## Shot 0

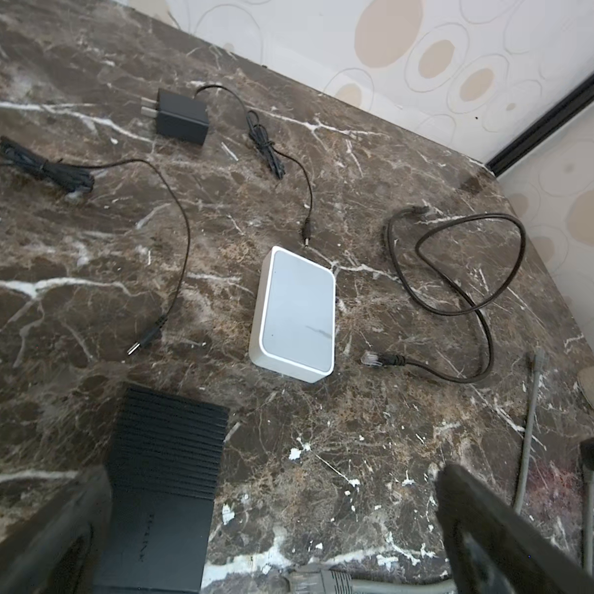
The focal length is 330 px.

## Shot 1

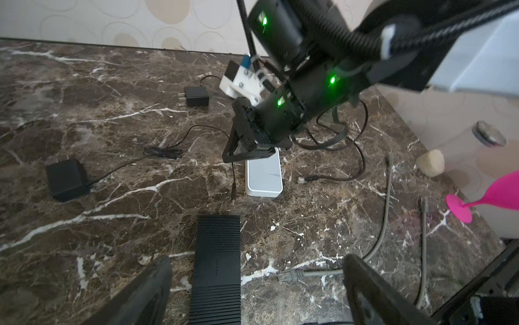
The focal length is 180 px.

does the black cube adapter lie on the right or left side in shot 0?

Left.

